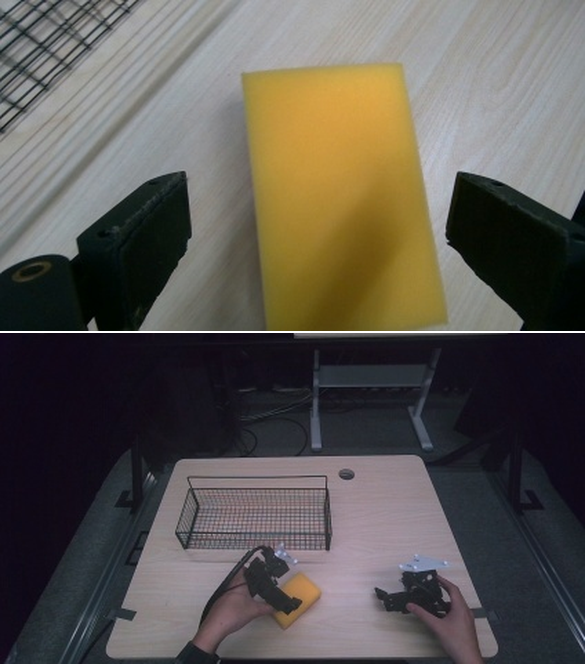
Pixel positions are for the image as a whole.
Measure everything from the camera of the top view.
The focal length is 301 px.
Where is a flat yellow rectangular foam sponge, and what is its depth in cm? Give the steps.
Position in the image: (341, 200)
Endpoints: (256, 208), (424, 192)
Size in pixels = sqrt((424 - 256)**2 + (208 - 192)**2) = 169 px
Actual size ~ 6.8 cm
Depth = focal length * actual size / size in pixels = 301 * 6.8 / 169 = 12.1 cm
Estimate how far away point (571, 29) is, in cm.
18.2
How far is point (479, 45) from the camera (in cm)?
17.3
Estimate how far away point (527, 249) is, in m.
0.067
